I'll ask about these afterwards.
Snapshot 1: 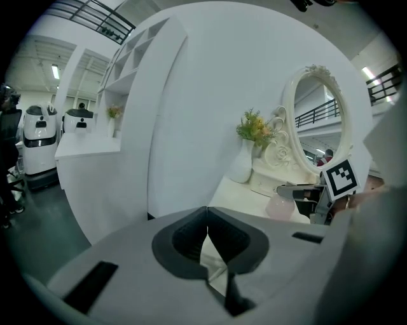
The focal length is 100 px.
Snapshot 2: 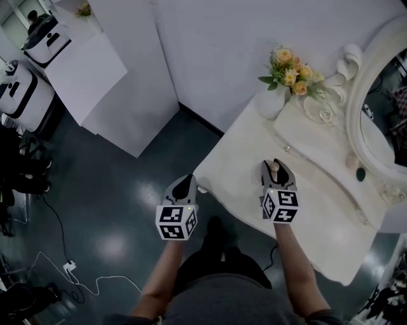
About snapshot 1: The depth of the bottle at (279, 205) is 19.8 centimeters.
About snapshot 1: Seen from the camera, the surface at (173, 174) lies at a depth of 64.5 centimeters.
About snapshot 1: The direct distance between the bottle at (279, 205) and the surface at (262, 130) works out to 28.7 centimeters.
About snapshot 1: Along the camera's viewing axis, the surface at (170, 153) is 63.1 centimeters out.
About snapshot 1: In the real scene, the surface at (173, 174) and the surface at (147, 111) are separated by 46.8 centimeters, point to point.
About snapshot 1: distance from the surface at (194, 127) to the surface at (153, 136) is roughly 35.1 centimeters
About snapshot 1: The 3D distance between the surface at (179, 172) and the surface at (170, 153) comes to 14.8 centimeters.
